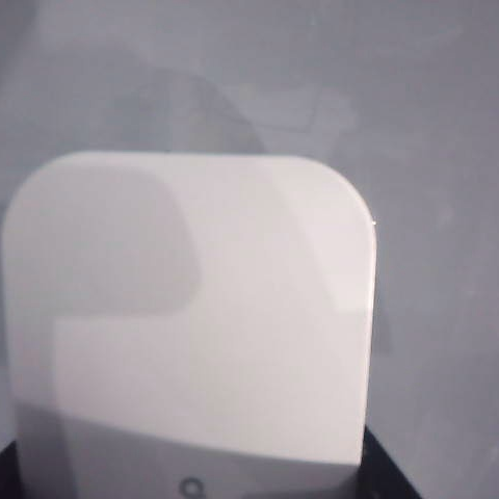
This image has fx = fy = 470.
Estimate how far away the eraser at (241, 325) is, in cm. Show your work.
Physical size: about 6.0 cm
Edge pixels: (5, 325), (371, 325)
Size in the image = 371 - 5 = 366 px
Distance from the camera = focal length * physical size / size in the image = 470 * 6.0 / 366 = 7.7 cm
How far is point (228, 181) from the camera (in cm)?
7.9
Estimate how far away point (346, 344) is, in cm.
8.0
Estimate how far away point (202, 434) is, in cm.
8.0
